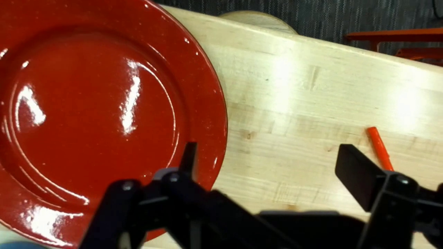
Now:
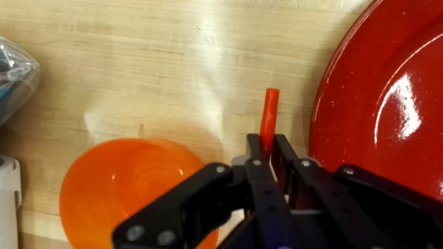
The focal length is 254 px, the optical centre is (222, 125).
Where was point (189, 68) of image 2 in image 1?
out of view
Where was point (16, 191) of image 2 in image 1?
out of view
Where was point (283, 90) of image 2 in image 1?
out of view
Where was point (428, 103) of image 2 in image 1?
[48, 102]
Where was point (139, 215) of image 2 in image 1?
on the gripper
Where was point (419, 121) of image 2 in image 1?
[44, 115]
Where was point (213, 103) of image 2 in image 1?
out of view
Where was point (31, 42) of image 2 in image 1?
out of view
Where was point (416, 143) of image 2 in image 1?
[45, 131]
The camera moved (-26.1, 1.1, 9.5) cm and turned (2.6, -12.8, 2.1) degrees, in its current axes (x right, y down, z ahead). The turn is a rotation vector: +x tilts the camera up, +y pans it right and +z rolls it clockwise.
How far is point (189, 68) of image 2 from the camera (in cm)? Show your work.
Match in image 1: out of view, so can't triangulate
Estimated depth ≈ 20.4 cm
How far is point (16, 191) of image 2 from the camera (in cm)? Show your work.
Match in image 1: out of view, so can't triangulate
Estimated depth ≈ 23.7 cm
